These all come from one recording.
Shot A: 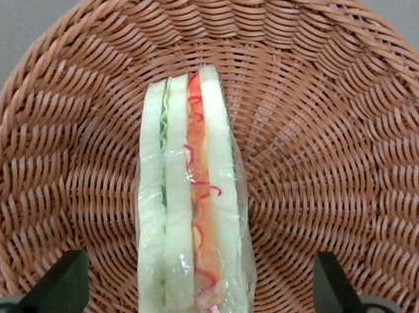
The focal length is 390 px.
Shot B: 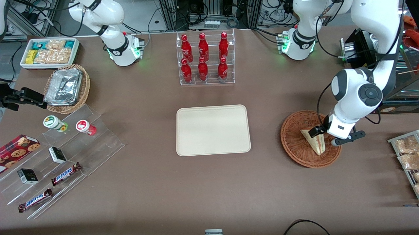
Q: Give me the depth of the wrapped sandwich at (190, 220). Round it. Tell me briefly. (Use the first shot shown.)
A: That's 18 centimetres.
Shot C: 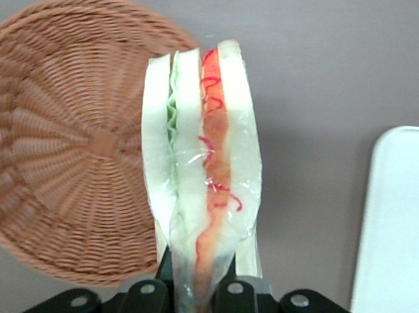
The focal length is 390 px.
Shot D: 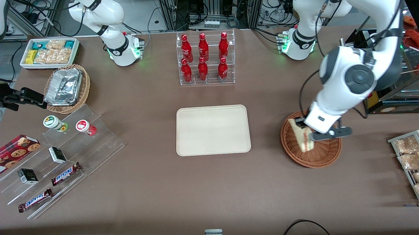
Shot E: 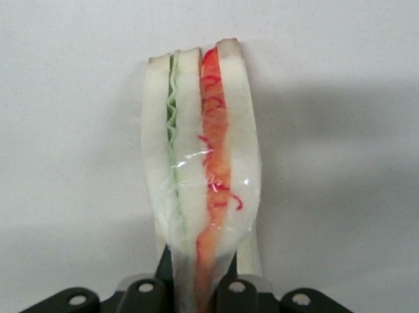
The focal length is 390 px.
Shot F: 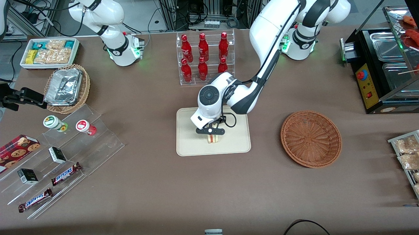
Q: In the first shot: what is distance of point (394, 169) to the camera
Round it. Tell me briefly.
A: Approximately 25 centimetres.
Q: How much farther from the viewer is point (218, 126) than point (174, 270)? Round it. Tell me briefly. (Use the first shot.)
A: Looks like 4 centimetres.
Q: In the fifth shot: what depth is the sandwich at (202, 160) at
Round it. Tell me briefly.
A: Roughly 14 centimetres from the viewpoint.
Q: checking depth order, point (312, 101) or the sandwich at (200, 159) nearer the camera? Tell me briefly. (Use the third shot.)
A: Pretty sure it's the sandwich at (200, 159).
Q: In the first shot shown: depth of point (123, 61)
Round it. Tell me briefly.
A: Approximately 26 centimetres.
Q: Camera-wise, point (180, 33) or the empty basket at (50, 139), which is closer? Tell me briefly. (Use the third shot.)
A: Point (180, 33), I think.
